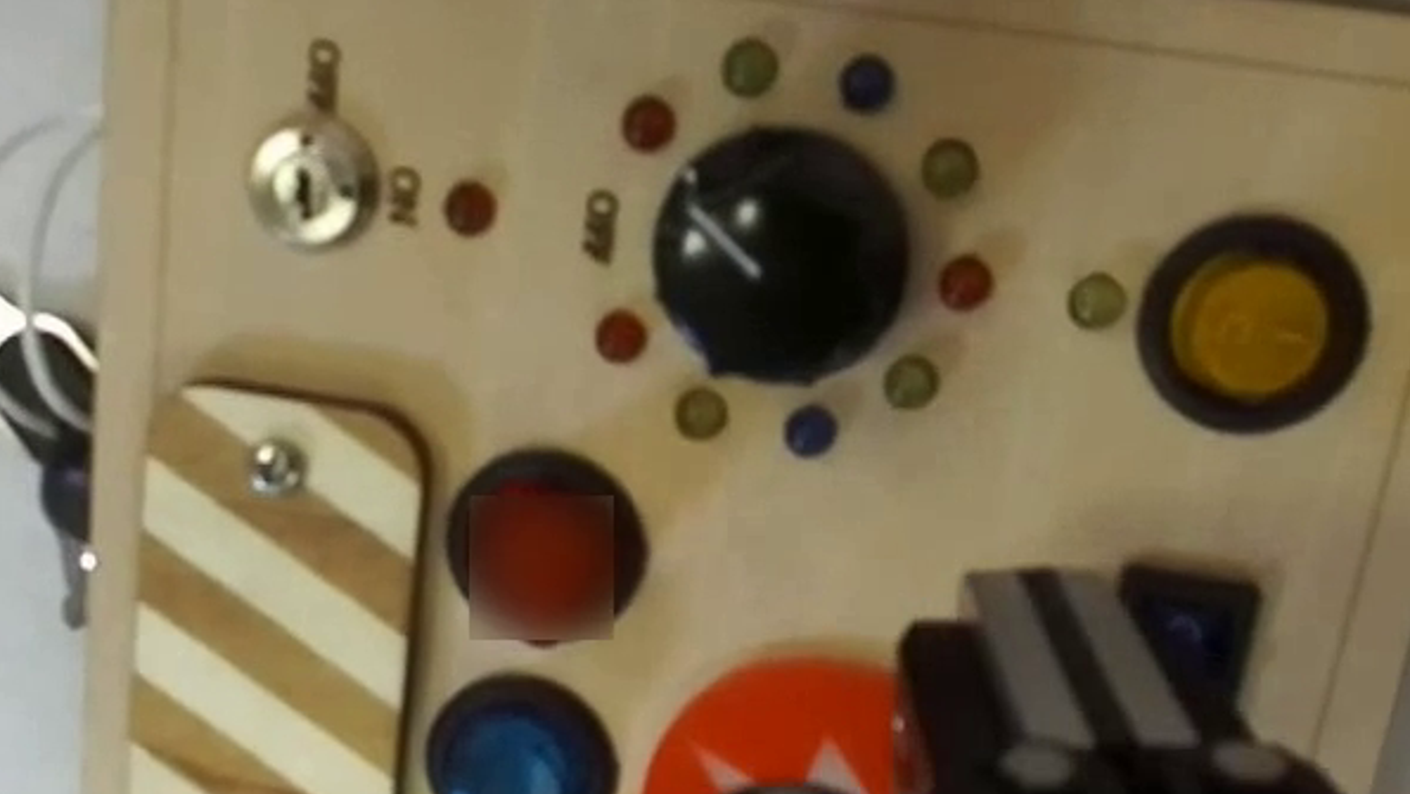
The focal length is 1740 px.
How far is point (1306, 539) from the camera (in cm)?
18.6
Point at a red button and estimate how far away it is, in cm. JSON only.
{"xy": [543, 551], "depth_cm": 19.4}
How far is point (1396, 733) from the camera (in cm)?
22.2
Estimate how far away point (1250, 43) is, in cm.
17.2
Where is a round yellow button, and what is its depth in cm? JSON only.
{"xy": [1252, 325], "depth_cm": 17.8}
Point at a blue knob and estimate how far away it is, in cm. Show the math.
Location: (520, 771)
Edges: (430, 784), (611, 744)
Size in pixels = sqrt((611 - 430)**2 + (784 - 744)**2) = 185 px
True size ~ 2.2 cm
Distance from the camera = focal length * true size / size in pixels = 1740 * 2.2 / 185 = 20.7 cm
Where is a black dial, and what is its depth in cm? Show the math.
Location: (780, 257)
Edges: (652, 255), (911, 255)
Size in pixels = 911 - 652 = 259 px
True size ~ 2.6 cm
Distance from the camera = focal length * true size / size in pixels = 1740 * 2.6 / 259 = 17.5 cm
